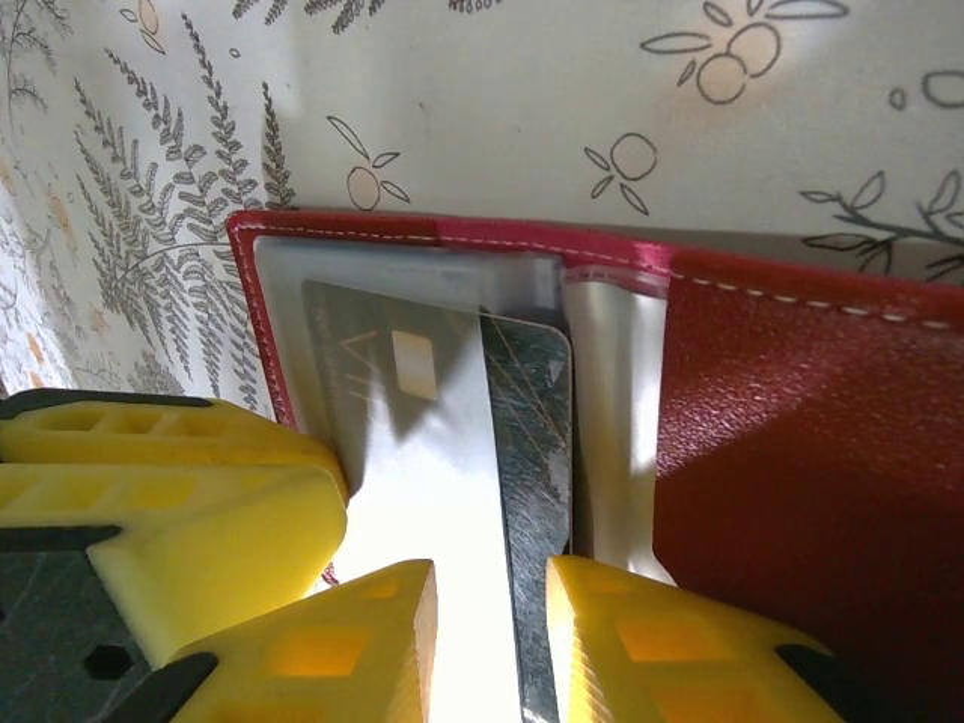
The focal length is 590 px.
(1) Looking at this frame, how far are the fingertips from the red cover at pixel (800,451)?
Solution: 2.0 inches
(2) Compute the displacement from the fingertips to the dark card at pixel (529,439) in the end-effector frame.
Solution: 0.2 inches right, 1.0 inches up, 0.1 inches forward
